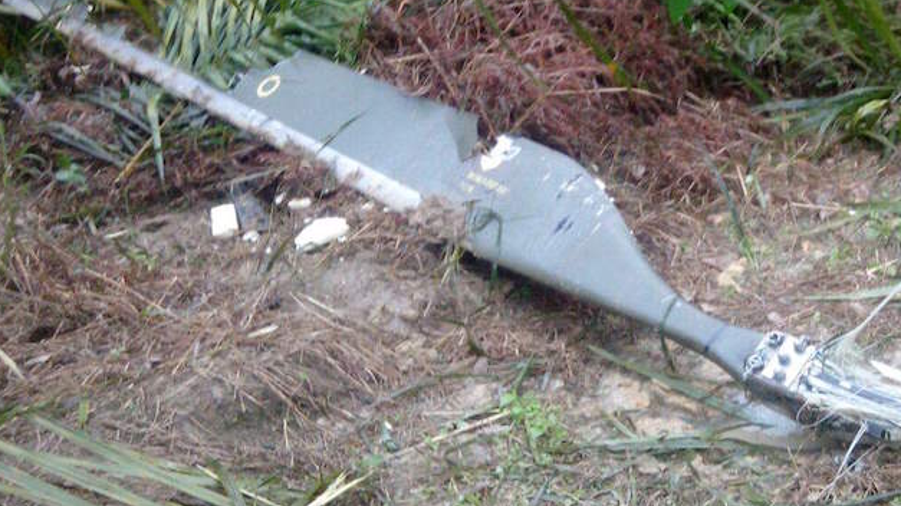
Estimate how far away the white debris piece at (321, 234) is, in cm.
244.5
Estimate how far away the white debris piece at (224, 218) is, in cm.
257.8
